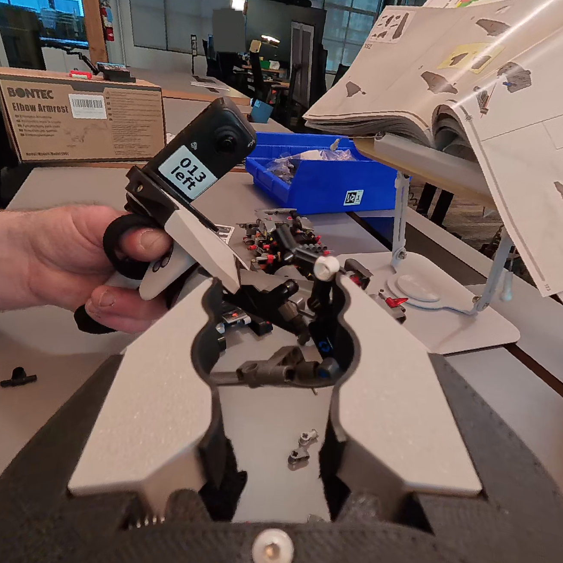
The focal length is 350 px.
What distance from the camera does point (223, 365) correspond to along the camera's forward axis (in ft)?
1.05

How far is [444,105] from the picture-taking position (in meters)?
0.31

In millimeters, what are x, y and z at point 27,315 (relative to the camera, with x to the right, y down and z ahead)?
(-257, 37, 346)

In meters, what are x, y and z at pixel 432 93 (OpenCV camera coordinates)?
(0.153, -0.187, 0.376)

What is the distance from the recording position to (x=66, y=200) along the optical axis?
0.59 metres

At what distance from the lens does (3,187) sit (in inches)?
38.60

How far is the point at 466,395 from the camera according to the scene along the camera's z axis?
79 millimetres

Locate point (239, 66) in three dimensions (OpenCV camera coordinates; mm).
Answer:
(-589, -2951, 5156)

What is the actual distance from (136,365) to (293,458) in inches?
7.71

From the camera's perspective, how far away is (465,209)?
10.729ft

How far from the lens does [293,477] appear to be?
0.24 metres

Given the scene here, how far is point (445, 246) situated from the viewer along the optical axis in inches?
25.20

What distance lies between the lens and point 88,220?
235mm
